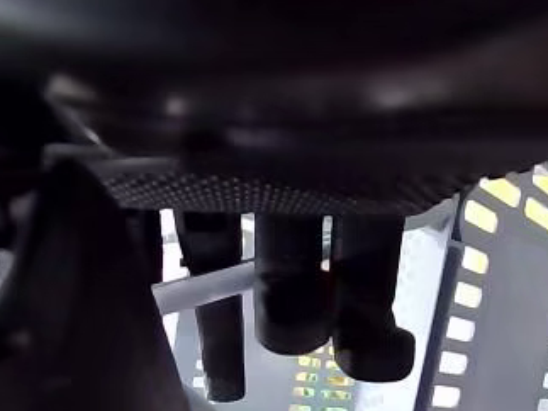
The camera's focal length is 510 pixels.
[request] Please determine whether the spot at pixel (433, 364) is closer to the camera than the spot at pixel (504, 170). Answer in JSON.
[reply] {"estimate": false}
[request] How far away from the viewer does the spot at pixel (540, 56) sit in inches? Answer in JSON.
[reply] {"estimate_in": 2.2}
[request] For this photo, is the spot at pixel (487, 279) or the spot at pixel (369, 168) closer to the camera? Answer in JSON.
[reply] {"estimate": "spot at pixel (369, 168)"}
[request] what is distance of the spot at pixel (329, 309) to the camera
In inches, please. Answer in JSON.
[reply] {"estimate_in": 4.9}
